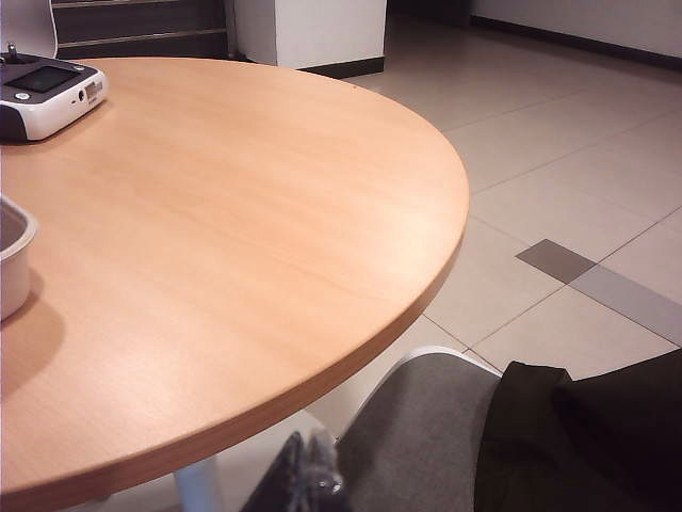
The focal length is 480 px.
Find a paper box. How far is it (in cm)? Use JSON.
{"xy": [13, 257], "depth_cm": 27.6}
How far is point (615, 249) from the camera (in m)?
1.840
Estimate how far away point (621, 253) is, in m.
1.814
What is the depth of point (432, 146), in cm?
56.9
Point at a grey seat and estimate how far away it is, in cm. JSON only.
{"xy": [426, 437], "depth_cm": 57.7}
